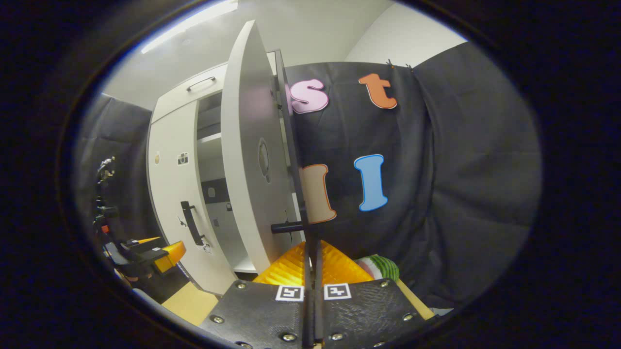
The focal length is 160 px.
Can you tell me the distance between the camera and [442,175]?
2.251ft

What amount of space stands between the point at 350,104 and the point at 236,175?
0.789 m

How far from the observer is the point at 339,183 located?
74.8cm

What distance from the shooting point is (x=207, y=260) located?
0.356 metres

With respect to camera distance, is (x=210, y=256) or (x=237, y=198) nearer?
(x=237, y=198)

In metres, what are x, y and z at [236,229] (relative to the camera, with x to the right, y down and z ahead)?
(-0.385, 0.293, 0.689)

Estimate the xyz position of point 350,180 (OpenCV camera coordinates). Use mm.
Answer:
(191, 13, 751)

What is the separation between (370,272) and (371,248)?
1.052 ft

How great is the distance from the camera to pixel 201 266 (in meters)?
0.357

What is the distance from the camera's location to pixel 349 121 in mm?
717

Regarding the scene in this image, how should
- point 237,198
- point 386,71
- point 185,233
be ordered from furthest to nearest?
point 386,71
point 185,233
point 237,198

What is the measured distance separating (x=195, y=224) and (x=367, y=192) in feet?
2.487

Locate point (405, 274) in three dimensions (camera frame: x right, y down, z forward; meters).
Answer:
(0.817, 0.949, 0.913)

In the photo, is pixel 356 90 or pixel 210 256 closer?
pixel 210 256

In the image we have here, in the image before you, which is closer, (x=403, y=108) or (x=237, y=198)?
(x=237, y=198)

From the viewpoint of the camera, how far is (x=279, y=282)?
0.075 metres

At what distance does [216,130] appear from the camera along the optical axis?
657 mm

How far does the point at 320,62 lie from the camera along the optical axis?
0.676 metres

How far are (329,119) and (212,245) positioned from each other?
761mm

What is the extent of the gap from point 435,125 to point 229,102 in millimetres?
1027

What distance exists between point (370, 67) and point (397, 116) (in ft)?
1.327

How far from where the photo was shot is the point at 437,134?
0.665m

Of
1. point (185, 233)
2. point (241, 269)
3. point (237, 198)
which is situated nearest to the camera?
point (237, 198)
